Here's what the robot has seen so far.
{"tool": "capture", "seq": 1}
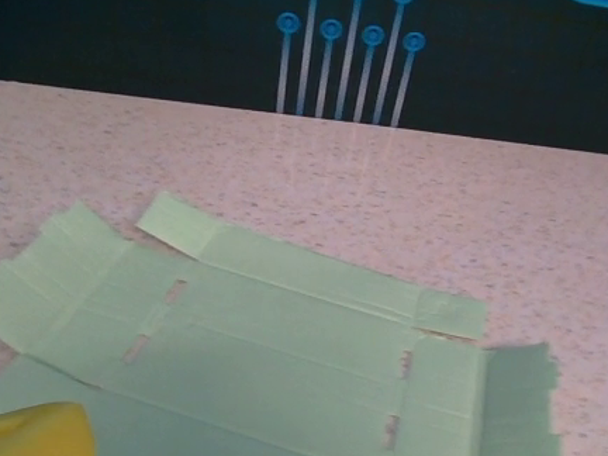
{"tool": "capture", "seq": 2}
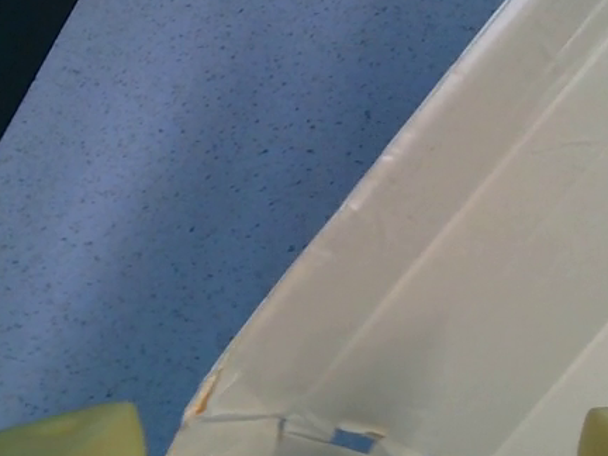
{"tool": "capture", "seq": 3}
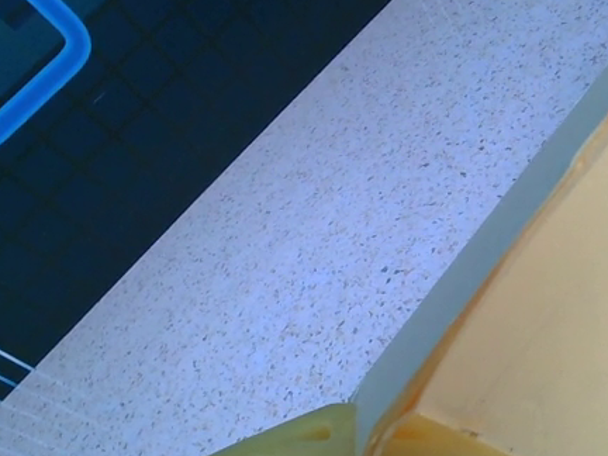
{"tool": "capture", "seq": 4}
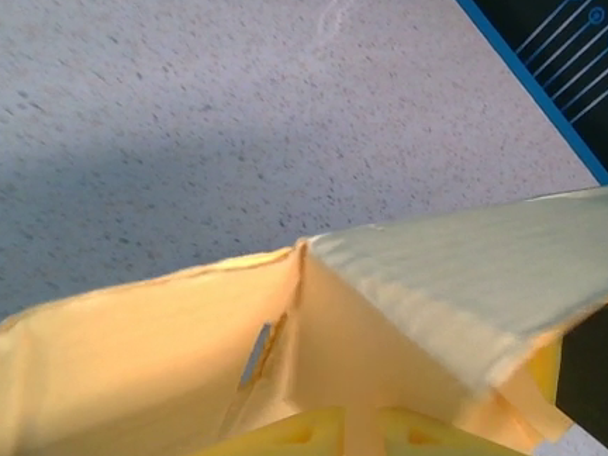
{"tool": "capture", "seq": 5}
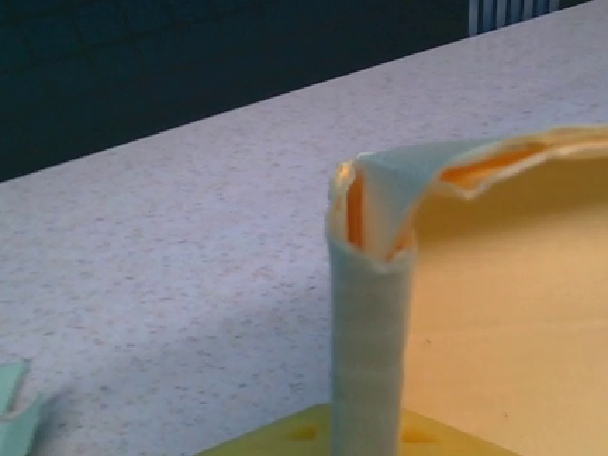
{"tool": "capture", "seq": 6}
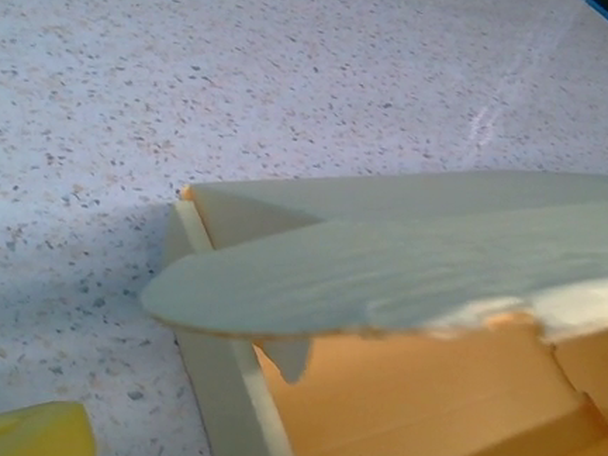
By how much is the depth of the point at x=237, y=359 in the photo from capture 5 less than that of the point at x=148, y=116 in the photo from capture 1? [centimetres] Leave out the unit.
17.5
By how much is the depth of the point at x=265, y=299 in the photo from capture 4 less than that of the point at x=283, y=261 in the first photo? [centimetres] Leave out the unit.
27.3
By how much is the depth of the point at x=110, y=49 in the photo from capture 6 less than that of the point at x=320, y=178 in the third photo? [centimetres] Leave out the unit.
12.2
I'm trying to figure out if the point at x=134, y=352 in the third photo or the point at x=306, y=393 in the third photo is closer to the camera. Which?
point at x=306, y=393 in the third photo
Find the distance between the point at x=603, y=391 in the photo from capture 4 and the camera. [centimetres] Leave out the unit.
17.1
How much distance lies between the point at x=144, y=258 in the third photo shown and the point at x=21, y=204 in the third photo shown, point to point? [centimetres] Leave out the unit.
10.4
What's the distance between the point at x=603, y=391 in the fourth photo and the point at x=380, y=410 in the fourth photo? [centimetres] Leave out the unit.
12.4
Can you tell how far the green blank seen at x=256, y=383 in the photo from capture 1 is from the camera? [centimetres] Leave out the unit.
29.7
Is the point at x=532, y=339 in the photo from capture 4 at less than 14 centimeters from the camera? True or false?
True
